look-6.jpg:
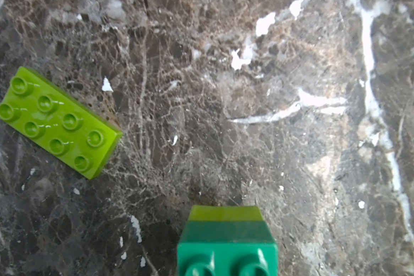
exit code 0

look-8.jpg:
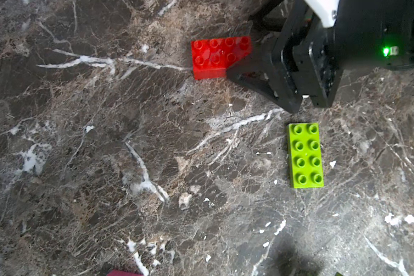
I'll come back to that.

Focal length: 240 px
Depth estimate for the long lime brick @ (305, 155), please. 24.9 centimeters.
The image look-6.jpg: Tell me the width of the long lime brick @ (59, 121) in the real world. 3.3 centimeters.
